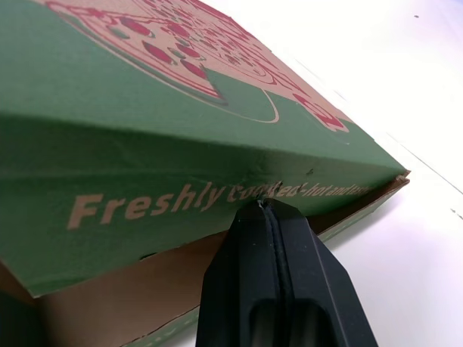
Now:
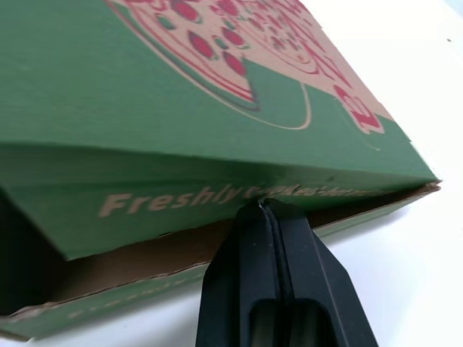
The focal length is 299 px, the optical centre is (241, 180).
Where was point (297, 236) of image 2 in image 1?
on the gripper
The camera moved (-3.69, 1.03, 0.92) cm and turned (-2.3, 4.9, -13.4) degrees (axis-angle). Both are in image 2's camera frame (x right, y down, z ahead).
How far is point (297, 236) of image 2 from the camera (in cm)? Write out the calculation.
Same point in image 1: it moves with the camera, so can't triangulate
Depth ≈ 7.4 cm
